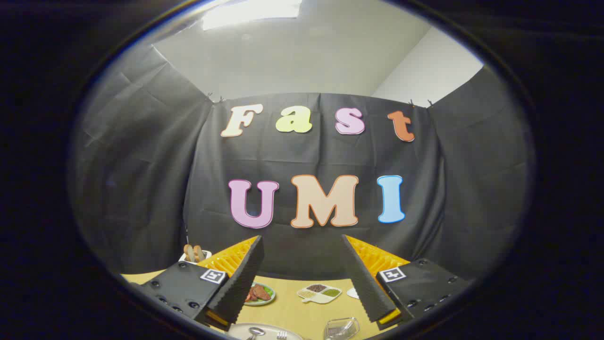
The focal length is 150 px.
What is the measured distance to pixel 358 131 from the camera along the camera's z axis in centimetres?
86.6

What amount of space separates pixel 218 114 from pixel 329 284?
143.0 cm

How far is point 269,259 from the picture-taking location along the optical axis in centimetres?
70.9

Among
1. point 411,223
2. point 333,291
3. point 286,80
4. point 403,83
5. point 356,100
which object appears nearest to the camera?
point 333,291

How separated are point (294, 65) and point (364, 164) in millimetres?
1983

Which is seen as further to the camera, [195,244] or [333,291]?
[195,244]

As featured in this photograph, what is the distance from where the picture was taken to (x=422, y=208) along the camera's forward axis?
2.263 ft

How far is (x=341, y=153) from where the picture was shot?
84.3 centimetres

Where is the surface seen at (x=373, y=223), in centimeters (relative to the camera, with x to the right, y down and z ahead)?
(36.3, 28.8, 73.0)

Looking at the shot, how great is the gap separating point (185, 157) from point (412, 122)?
5.225 ft

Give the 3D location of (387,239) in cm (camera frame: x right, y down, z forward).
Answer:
(44.8, 39.4, 69.4)

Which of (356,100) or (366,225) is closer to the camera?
(366,225)

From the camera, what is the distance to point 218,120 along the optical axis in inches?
36.89

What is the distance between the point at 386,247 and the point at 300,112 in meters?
1.06

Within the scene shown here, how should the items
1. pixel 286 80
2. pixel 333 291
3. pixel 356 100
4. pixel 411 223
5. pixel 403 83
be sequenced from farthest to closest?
pixel 286 80 → pixel 403 83 → pixel 356 100 → pixel 411 223 → pixel 333 291

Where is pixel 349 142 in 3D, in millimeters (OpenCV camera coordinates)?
(258, -223, 858)

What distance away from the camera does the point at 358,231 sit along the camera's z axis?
2.385 feet

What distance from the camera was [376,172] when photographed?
2.616 feet

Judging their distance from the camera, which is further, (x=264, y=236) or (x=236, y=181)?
(x=236, y=181)

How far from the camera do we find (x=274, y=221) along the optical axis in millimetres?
758

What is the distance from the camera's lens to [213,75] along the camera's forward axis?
5.150 feet

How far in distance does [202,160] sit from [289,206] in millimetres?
668

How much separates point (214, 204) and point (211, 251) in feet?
1.13
